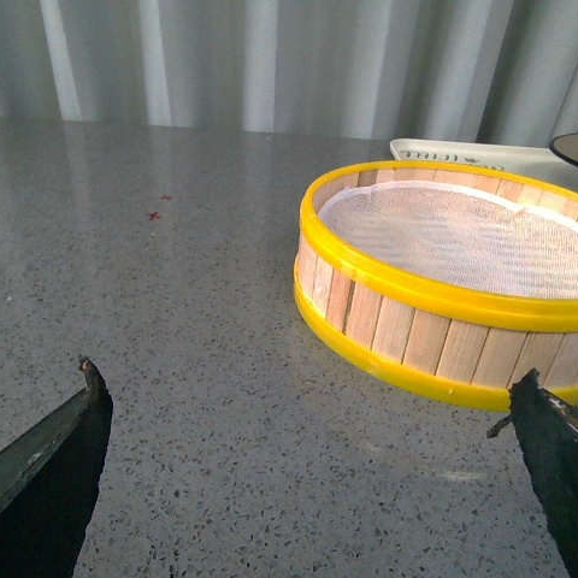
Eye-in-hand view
(1) Determine if the end effector, advanced 6 in along its pointing direction, would still be short of the basket at pixel x=442, y=340. Reply YES or NO.
Solution: NO.
(2) How much do the fingers need to go left or right to get in line with the basket at pixel x=442, y=340, in inches? Number only. Count right as positive.
Solution: +3.1
